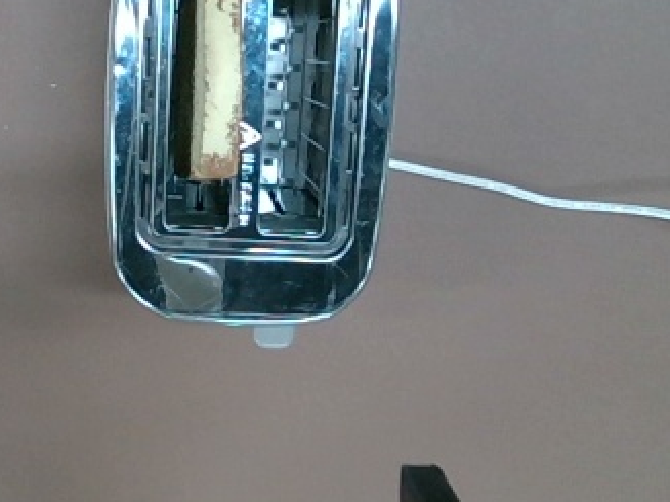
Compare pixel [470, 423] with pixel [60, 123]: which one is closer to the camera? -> pixel [60, 123]
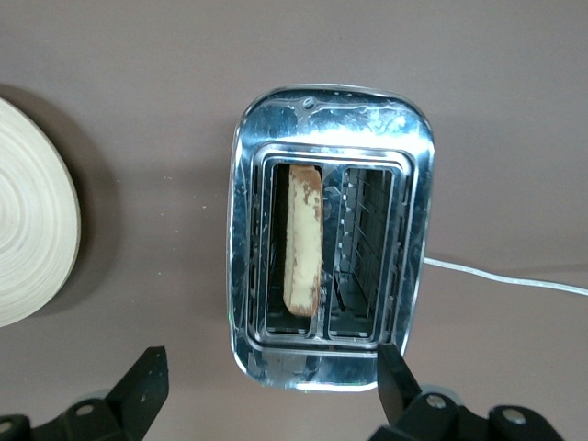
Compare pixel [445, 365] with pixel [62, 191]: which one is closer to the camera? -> pixel [62, 191]
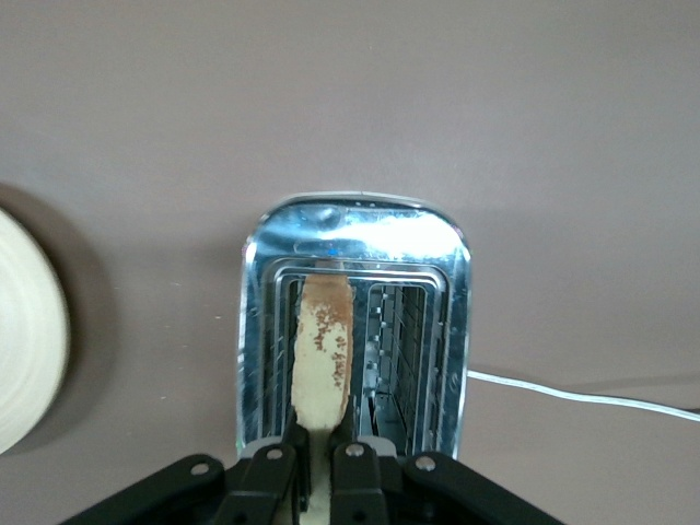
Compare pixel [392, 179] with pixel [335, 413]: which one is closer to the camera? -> pixel [335, 413]
